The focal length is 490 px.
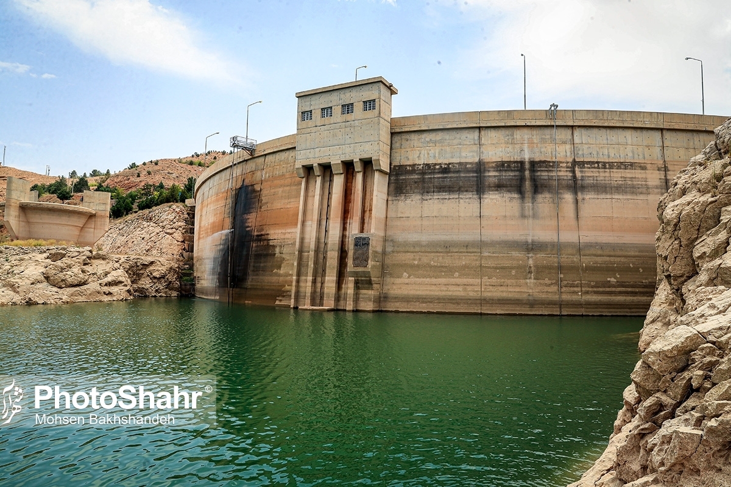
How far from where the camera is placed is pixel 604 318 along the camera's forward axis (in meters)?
28.6

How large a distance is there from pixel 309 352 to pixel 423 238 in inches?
636

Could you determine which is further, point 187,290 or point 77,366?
point 187,290

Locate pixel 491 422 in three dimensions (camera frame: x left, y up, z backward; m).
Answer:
(-2.63, -3.74, -10.24)

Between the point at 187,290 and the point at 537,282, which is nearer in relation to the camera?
the point at 537,282

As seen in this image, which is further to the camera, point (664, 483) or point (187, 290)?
point (187, 290)

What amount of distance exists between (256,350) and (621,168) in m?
25.5

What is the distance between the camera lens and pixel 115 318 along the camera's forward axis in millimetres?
27359

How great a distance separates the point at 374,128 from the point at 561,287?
16.0 meters

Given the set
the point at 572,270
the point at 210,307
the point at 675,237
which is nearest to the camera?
the point at 675,237

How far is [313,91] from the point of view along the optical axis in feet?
120

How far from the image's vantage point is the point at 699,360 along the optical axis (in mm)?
4719

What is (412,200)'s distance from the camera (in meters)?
33.4

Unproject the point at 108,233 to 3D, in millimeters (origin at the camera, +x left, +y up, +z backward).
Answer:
(33285, 1300, -63375)

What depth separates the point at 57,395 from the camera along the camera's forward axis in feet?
38.8

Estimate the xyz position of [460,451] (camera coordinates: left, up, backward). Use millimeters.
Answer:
(-1684, -3709, -8711)

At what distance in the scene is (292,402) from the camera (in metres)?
11.8

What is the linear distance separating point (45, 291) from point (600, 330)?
1410 inches

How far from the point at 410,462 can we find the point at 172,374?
28.8 feet

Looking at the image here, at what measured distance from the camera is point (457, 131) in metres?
33.2

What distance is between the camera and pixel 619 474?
5.23m

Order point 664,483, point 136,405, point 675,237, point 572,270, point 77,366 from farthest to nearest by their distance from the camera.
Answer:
point 572,270 → point 77,366 → point 136,405 → point 675,237 → point 664,483

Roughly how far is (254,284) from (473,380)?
91.4 ft
